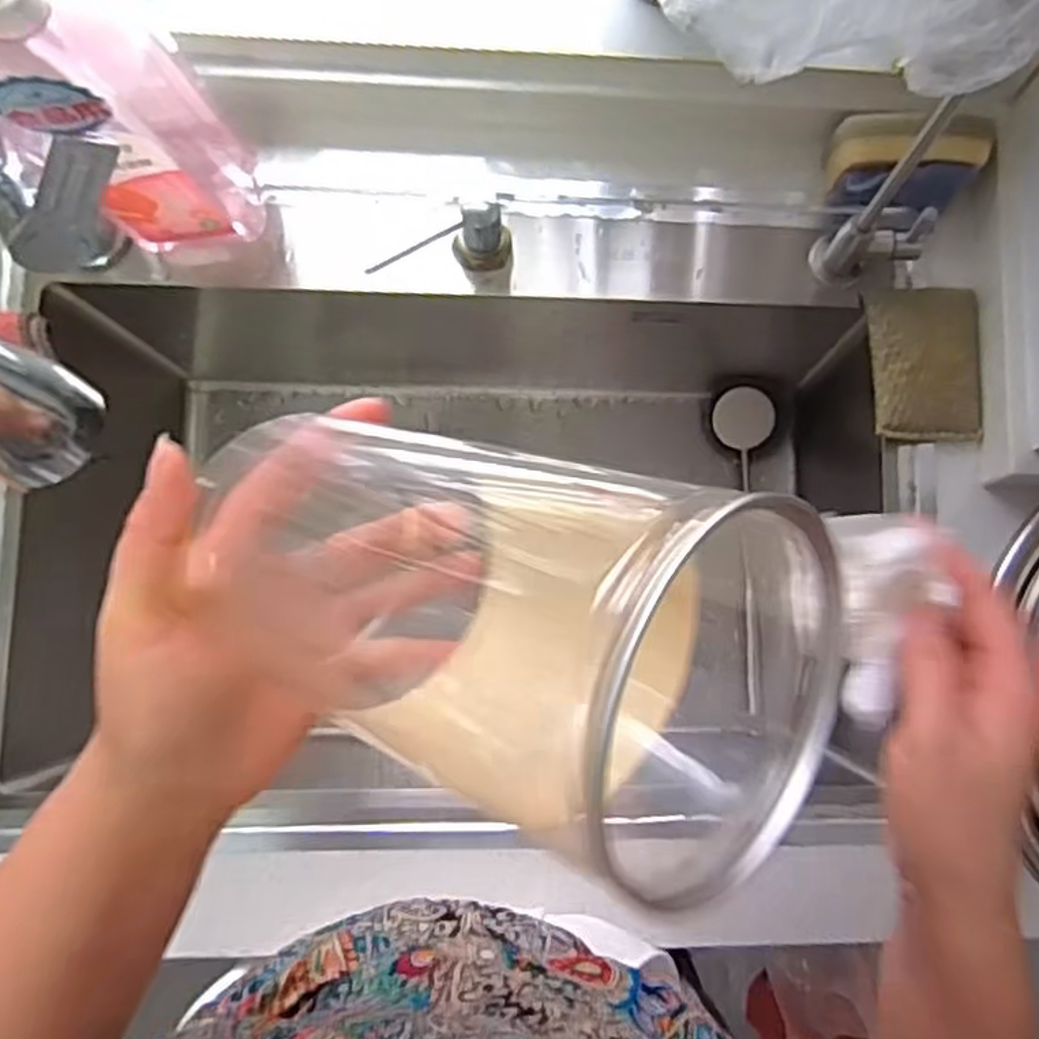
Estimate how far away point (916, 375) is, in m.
0.615
